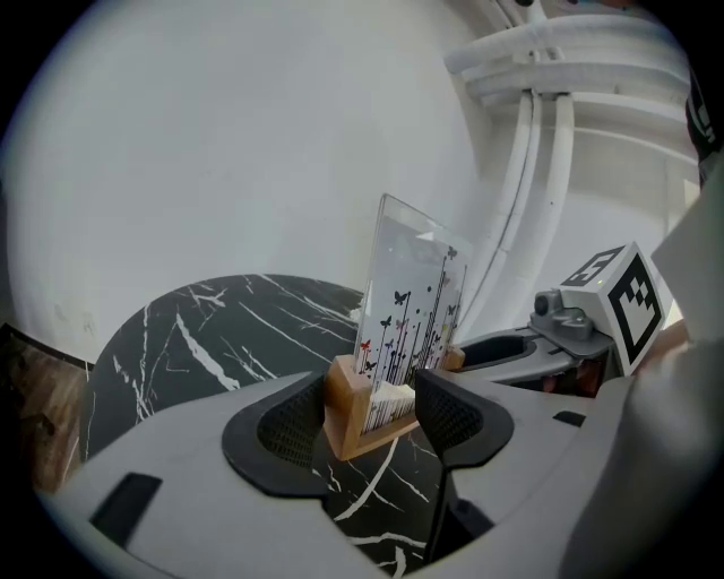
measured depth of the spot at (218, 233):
431 mm
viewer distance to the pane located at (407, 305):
83 mm
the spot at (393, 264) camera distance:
74 mm
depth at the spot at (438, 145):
626 mm
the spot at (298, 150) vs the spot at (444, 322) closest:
The spot at (444, 322)
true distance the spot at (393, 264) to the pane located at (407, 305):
23 mm
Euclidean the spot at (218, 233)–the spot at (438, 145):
969 mm
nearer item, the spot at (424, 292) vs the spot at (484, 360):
The spot at (424, 292)
